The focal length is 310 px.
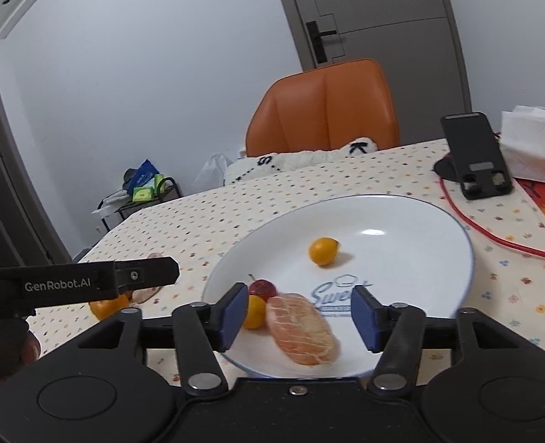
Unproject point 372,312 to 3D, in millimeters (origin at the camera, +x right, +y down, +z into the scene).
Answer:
(33, 31, 100)

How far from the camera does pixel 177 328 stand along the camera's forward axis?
8.3 cm

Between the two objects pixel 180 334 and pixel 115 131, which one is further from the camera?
pixel 115 131

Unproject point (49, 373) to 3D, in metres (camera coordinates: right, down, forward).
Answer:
(-0.050, 0.033, 0.050)

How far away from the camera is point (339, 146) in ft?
2.718

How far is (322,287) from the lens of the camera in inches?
10.10

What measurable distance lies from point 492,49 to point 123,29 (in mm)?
2073

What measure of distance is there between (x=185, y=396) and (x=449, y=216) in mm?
230

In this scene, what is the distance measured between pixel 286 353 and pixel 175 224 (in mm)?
384

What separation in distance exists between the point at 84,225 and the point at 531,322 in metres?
2.974

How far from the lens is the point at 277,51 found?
1.540 m

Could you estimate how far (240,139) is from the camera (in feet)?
6.016

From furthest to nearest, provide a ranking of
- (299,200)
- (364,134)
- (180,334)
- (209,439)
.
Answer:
(364,134), (299,200), (180,334), (209,439)

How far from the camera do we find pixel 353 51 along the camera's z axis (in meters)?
1.450

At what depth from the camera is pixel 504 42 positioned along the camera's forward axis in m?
0.835

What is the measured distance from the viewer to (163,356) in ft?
0.807

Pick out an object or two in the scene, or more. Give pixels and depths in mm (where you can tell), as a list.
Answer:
- red fruit (262, 287): 249 mm
- kumquat (323, 251): 271 mm
- red cable (501, 242)
- peeled grapefruit segment (302, 328): 199 mm
- small orange (256, 313)

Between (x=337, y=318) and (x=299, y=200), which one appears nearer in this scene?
(x=337, y=318)
